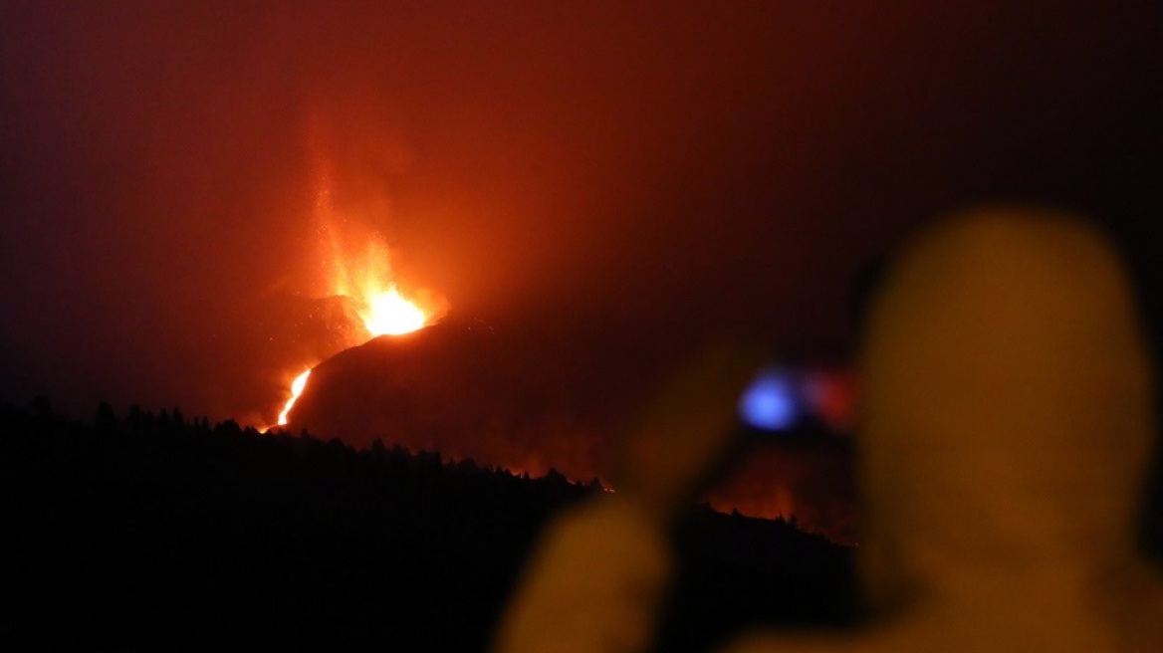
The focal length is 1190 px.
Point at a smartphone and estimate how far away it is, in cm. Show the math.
Position in the image: (798, 401)
Opposite edges: (739, 404), (853, 398)
Span in pixels = sqrt((853 - 739)^2 + (404 - 398)^2) = 114 px
Actual span: about 10.5 cm
Distance = focal length * actual span / span in pixels = 1190 * 10.5 / 114 = 109.6 cm
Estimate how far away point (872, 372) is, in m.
0.837
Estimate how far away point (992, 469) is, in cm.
79.9
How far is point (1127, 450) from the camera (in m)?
0.806
